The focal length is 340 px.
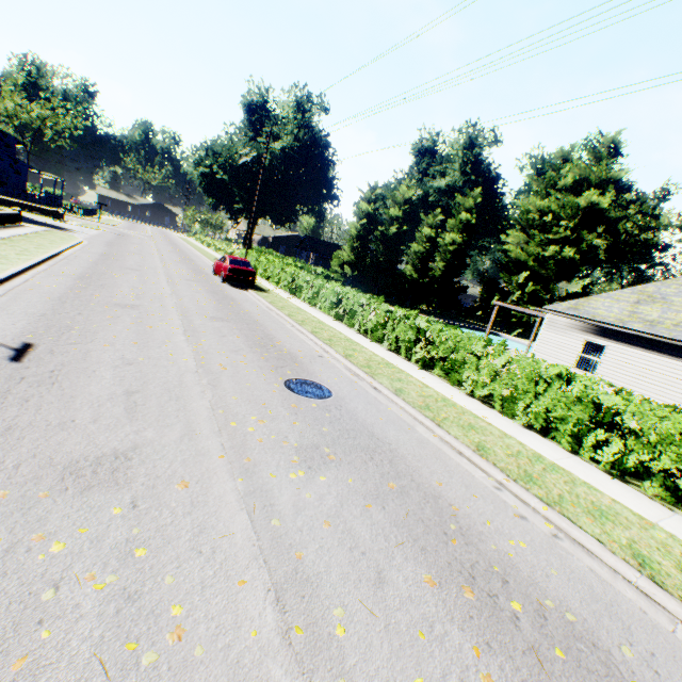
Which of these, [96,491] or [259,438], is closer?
[96,491]

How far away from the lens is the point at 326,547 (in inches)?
141

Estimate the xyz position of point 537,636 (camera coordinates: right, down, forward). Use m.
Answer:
(1.86, 2.79, 3.22)

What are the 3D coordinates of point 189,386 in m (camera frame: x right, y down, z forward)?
(-2.81, 0.84, 6.31)

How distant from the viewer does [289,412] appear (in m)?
6.33

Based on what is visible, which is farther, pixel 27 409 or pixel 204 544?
pixel 27 409

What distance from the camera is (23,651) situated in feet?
7.10

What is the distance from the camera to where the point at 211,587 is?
2.86 m

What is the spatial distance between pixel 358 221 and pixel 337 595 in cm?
3785

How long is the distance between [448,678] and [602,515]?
4447 mm

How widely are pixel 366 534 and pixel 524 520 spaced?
8.85 feet

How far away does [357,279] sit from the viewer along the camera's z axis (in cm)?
3934

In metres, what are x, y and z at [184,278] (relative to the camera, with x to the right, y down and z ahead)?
(-8.44, -3.37, 18.44)

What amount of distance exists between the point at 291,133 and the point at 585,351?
40885 millimetres

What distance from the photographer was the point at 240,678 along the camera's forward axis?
232 cm

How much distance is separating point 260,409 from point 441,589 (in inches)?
153

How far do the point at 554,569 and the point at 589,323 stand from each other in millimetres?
14969

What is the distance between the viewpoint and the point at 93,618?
2.43 metres

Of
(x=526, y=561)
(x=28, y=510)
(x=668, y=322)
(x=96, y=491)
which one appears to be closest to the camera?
(x=28, y=510)

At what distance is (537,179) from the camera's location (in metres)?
42.3

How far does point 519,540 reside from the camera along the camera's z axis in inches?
178

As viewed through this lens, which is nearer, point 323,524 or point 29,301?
point 323,524

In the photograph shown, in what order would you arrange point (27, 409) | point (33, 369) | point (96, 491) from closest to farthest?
point (96, 491) < point (27, 409) < point (33, 369)
